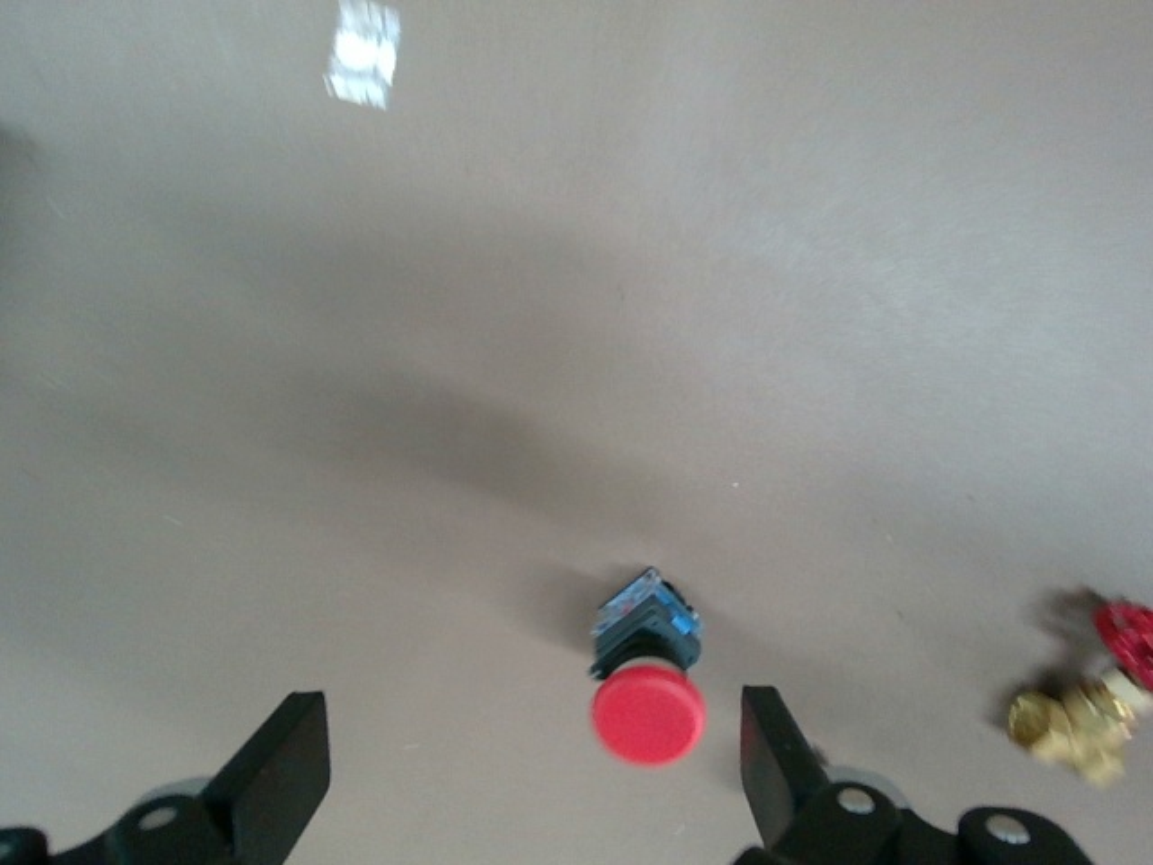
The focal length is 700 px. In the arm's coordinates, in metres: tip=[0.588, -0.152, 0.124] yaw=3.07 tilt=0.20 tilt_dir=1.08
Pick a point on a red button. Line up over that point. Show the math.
Red button: at (649, 714)
Going straight down, the gripper lands at: (583, 501)
Error right in the image: about 0.027 m
Error up in the image: about -0.049 m
Image right, in the arm's axes = (cos(yaw), sin(yaw)) = (cos(3.07), sin(3.07)) = (-0.997, 0.072)
Image up, in the arm's axes = (-sin(yaw), cos(yaw)) = (-0.072, -0.997)
Move = error right * image right + error up * image up = 0.027 * (-0.997, 0.072) + (-0.049) * (-0.072, -0.997) = (-0.023, 0.051) m
Target = tip + move = (0.588, -0.152) + (-0.023, 0.051) = (0.565, -0.101) m
Length of the move = sqrt((-0.023)^2 + 0.051^2) = 0.056 m
Lined up already (within 0.02 m)? 0.056 >= 0.02, so no
